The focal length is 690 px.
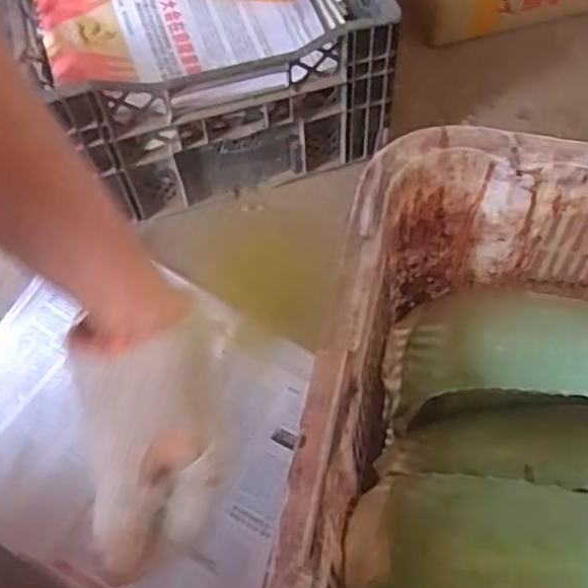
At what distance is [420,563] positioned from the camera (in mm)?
462

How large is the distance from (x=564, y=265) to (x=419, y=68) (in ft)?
2.127

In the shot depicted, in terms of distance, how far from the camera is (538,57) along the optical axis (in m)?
1.024

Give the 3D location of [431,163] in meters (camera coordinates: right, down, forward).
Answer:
(0.097, -0.091, 0.469)

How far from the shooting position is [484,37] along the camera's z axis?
1.037 meters

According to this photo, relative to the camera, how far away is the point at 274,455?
2.402ft

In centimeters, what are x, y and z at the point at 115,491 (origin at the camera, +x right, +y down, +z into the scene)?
(-7.5, 8.3, 31.6)

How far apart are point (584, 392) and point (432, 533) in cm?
14.5

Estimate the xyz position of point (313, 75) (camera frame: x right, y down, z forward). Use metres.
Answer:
(0.023, -0.251, 0.771)

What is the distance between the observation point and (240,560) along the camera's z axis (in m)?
0.681

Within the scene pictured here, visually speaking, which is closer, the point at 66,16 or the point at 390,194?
the point at 390,194

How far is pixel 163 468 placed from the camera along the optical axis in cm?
32.6

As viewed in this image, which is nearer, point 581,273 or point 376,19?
point 581,273

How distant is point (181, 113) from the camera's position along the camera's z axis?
751 mm

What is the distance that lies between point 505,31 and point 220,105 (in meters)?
0.538

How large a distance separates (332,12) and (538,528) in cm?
65.9

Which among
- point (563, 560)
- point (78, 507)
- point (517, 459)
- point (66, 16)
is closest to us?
point (563, 560)

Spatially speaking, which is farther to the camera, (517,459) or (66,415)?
(66,415)

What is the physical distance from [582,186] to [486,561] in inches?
10.19

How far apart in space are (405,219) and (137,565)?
285 millimetres

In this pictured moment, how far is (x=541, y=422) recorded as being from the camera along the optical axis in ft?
1.796

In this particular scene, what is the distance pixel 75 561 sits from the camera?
0.690m

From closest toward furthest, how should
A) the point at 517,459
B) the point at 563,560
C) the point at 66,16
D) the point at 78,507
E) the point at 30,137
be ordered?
the point at 30,137 → the point at 563,560 → the point at 517,459 → the point at 78,507 → the point at 66,16
